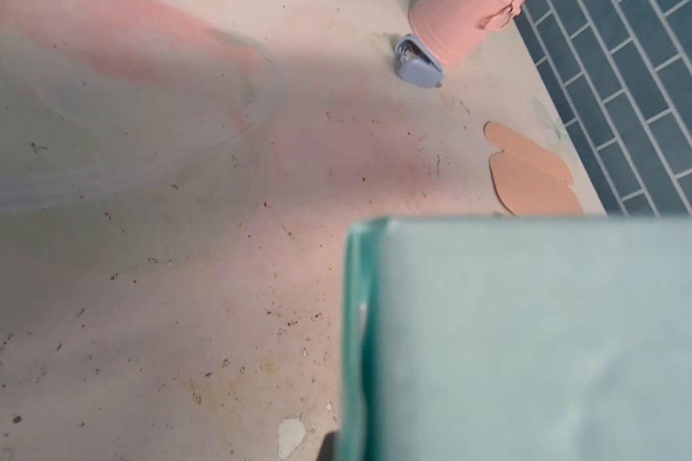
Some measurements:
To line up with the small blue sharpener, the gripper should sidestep right.
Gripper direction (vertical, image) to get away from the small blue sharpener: down.
